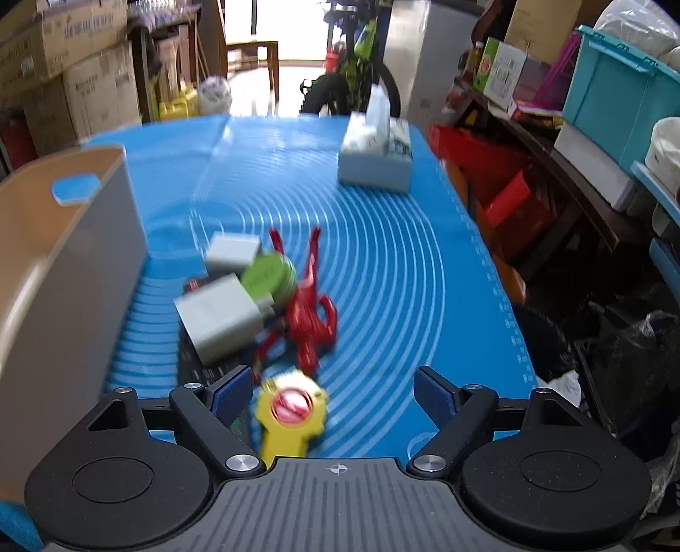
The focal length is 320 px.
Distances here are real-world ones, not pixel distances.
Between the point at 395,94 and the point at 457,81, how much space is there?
31.8 cm

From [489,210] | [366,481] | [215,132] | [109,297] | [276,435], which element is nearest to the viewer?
[366,481]

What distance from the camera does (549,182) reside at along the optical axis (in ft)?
2.550

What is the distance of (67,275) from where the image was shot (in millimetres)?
142

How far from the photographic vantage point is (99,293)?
18.5 centimetres

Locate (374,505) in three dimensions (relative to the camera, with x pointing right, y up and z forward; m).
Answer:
(0.006, -0.036, 0.047)

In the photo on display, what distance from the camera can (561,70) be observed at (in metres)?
0.503

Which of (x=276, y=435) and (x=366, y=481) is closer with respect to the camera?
(x=366, y=481)

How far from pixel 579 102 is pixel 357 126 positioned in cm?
58.1

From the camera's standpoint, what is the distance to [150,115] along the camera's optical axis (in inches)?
39.72

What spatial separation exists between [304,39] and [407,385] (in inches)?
129.49

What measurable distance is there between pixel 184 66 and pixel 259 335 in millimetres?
1939

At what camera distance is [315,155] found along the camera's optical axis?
42.6cm

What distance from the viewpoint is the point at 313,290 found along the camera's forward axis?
10.13 inches

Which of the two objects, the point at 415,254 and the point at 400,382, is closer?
the point at 400,382

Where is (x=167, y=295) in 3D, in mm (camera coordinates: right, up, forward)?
(-155, 3, 259)

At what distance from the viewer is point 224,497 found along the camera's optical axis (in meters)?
0.046

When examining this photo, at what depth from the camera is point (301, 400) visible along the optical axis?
0.640ft

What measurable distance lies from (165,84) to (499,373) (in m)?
1.725

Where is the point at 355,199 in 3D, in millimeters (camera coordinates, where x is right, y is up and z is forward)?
(20, 118, 368)

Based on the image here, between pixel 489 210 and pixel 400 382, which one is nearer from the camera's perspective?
pixel 400 382

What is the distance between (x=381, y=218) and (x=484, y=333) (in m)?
0.170

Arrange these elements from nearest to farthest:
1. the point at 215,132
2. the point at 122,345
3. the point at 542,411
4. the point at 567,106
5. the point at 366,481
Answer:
the point at 366,481 → the point at 542,411 → the point at 122,345 → the point at 215,132 → the point at 567,106
